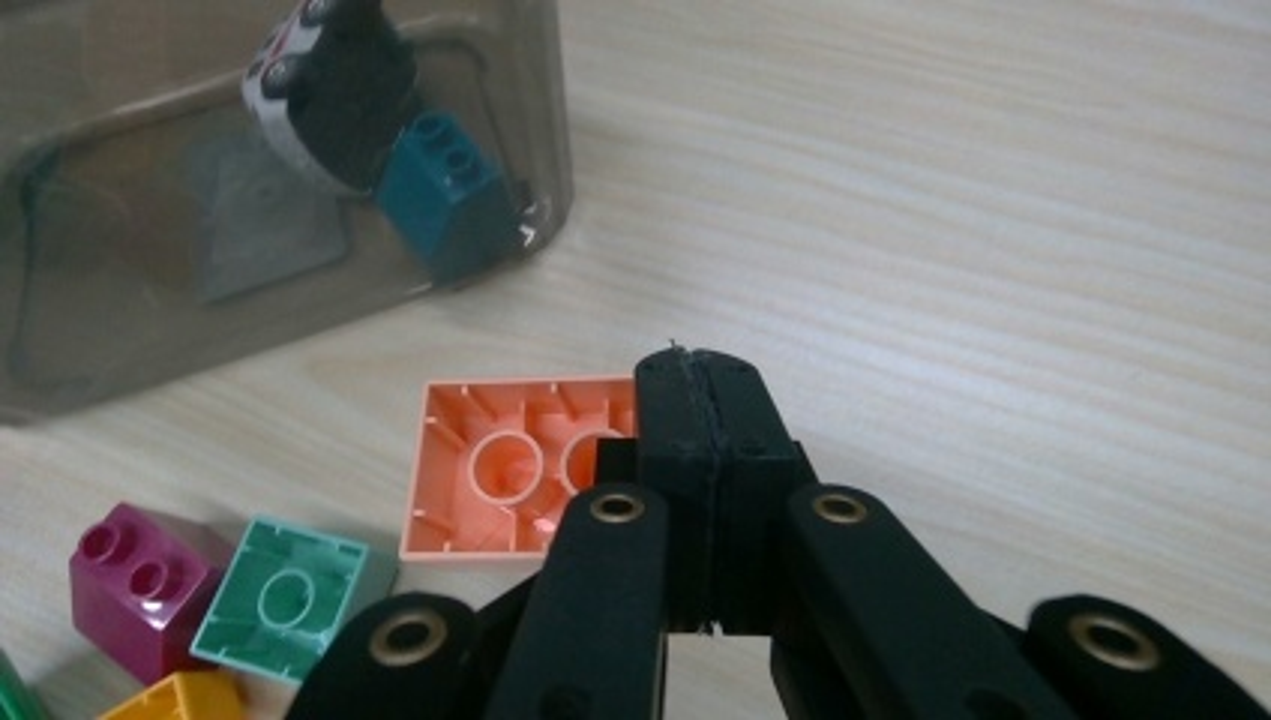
the magenta brick at 151,559 real width - 3.3 cm.
